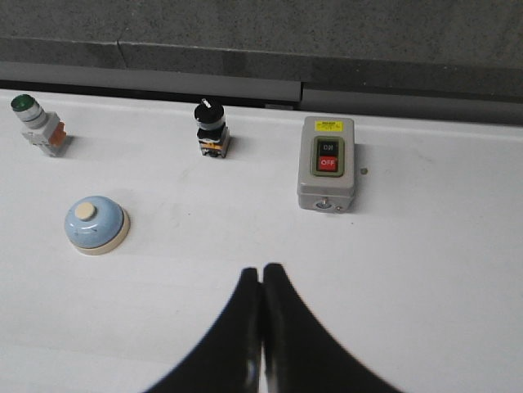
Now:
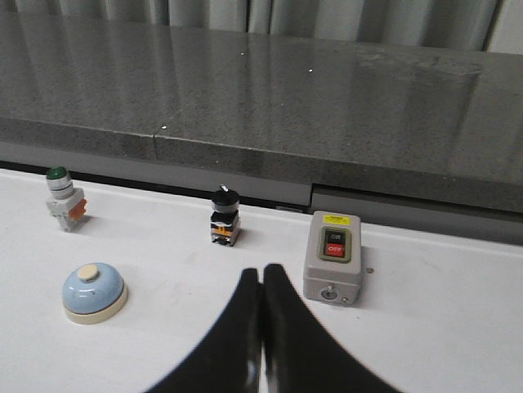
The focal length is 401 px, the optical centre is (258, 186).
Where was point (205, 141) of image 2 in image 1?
[178, 43]
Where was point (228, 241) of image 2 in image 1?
[219, 153]
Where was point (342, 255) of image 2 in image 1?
[335, 169]
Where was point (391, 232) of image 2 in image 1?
[384, 124]
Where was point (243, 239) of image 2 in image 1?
[235, 148]
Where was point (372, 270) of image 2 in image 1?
[366, 171]
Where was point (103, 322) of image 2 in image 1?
[111, 251]
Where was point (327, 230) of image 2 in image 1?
[319, 140]
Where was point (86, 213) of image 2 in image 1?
[67, 134]
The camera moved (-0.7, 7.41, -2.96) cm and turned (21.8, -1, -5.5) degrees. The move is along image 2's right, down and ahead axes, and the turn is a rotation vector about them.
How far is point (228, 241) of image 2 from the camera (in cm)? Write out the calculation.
Same point in image 1: (219, 153)
Lens distortion: small
Corrected for the turn = (219, 153) rotated by (-21.8, 1, 5.5) degrees = (221, 306)
Parallax in y = 306 - 241 = 65 px
Pixels from centre = 306 - 186 = 120 px
Depth = (focal length * move down - pixels from centre * move ahead) / parallax = (401 * 7.41 - 120 * (-2.96)) / 65 = (2971.41 - (-355.2)) / 65 = 3326.61 / 65 = 51.2 cm
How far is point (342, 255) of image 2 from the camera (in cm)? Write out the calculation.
Same point in image 1: (335, 169)
Lens distortion: small
Corrected for the turn = (335, 169) rotated by (-21.8, 1, 5.5) degrees = (341, 336)
Parallax in y = 336 - 255 = 81 px
Pixels from centre = 336 - 186 = 150 px
Depth = (focal length * move down - pixels from centre * move ahead) / parallax = (401 * 7.41 - 150 * (-2.96)) / 81 = (2971.41 - (-444)) / 81 = 3415.41 / 81 = 42.2 cm
